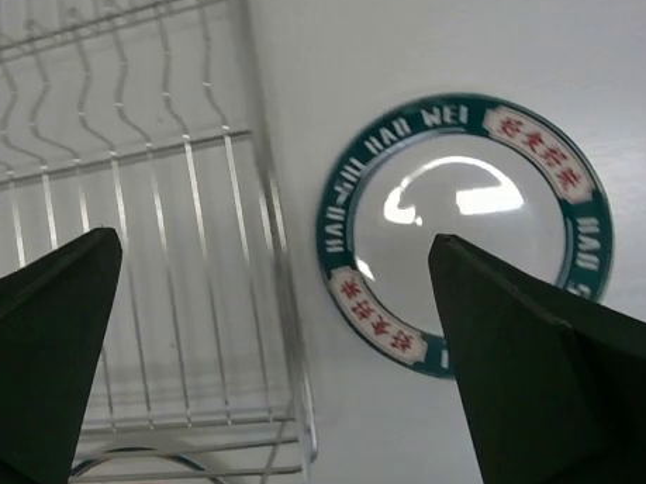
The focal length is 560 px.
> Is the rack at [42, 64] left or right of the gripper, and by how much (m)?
0.194m to the left
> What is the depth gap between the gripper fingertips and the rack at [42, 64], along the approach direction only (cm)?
about 28.9cm
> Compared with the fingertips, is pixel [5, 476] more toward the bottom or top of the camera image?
bottom
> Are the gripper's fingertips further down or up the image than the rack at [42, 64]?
down
